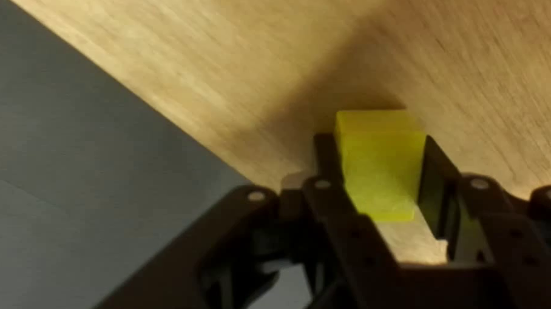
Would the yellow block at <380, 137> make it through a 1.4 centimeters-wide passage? No.
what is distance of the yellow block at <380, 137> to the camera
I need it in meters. 0.144 meters.
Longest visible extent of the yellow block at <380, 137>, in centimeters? 3.9 centimeters.
